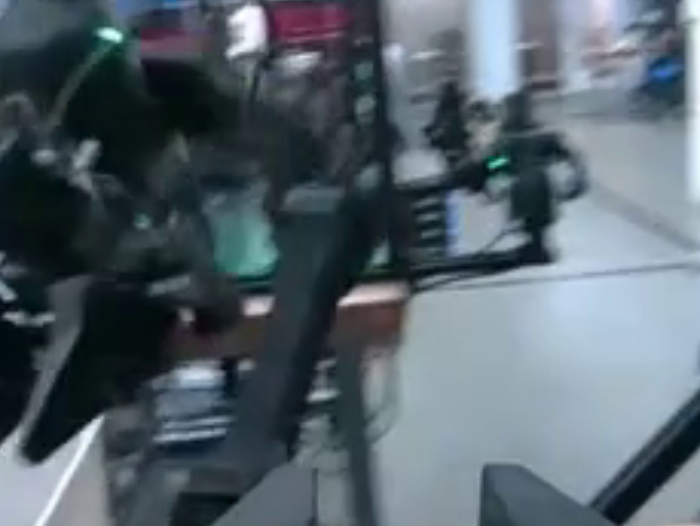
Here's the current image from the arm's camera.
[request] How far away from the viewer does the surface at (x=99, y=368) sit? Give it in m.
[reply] About 0.430 metres
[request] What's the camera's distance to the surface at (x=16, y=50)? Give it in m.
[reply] About 0.442 metres
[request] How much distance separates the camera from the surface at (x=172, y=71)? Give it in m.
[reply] About 0.504 metres
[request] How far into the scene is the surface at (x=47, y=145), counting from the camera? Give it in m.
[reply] About 0.441 metres
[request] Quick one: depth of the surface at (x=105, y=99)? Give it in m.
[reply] About 0.463 metres
